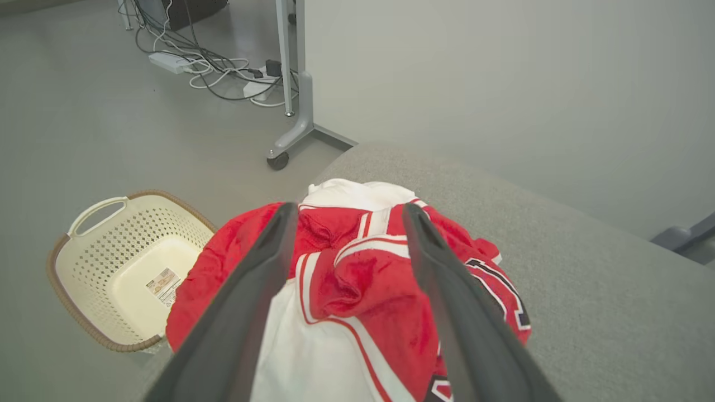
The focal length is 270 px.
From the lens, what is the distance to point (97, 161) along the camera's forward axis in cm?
81.4

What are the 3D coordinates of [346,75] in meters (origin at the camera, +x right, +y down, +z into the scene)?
(-0.027, -0.318, 0.720)

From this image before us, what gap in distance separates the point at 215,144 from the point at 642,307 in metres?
1.032

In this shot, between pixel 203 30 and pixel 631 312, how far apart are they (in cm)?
190.8

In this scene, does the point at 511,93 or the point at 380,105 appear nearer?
the point at 511,93

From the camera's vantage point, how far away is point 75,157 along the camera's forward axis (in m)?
0.816

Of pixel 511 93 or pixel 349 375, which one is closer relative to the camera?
pixel 349 375

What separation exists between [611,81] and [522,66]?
0.144 m

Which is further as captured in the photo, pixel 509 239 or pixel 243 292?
pixel 509 239

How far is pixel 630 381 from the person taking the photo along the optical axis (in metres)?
0.217

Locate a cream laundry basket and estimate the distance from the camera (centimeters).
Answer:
(66,245), 47.0 centimeters

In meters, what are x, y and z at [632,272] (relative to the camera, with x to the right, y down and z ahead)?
(0.319, 0.089, 0.301)

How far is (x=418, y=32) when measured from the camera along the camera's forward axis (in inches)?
22.07

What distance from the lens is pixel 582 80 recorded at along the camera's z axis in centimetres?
46.7

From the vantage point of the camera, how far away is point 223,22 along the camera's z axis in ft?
5.008

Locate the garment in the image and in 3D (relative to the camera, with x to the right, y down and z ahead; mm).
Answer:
(357,280), at (1, 50, 159)

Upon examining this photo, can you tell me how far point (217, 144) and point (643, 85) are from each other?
105.3 centimetres

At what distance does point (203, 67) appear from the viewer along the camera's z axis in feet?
3.945

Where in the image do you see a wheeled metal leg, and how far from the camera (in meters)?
(291, 134), 0.847 meters

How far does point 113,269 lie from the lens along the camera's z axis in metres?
0.555
